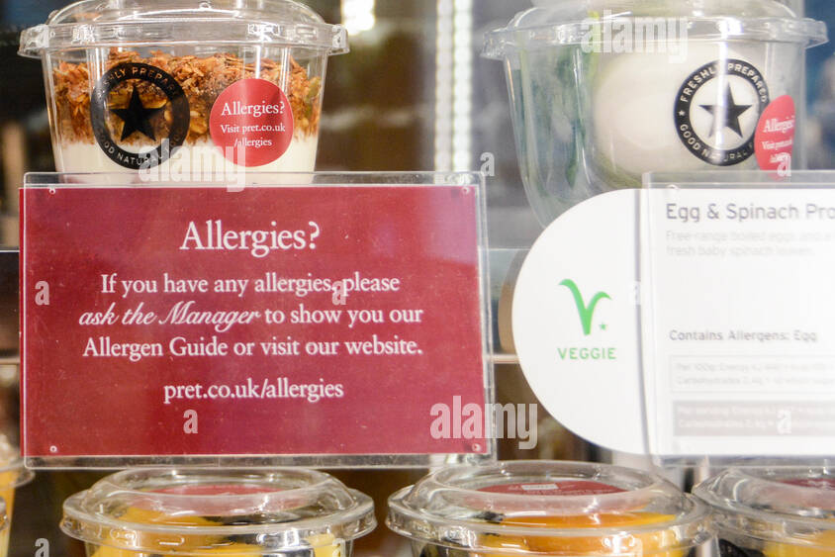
<question>Give me the depth of the fruit salad pot located at column 548, row 531. [centimeters] No need to be exact. Format: JSON</question>
<answer>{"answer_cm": 44}</answer>
<question>At what distance from the camera does the spot at pixel column 725, row 259 appear? [centimeters] No need to be exact. Format: JSON</question>
<answer>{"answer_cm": 43}</answer>
<question>Measure the straight-line distance from the granola topping located at column 158, row 106 to the fruit salad pot located at column 548, row 531. [centimeters] No need to be exact. Format: JSON</question>
<answer>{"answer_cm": 17}</answer>
<question>Tell me how far into the scene the granola topping located at column 158, row 106 sits, measured from the camera. [centimeters] No need to be exact. Format: JSON</question>
<answer>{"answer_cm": 49}</answer>
<question>what is distance of the spot at pixel column 111, row 141 to the camera
[centimeters] No need to be exact. Format: JSON</question>
<answer>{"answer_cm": 49}</answer>
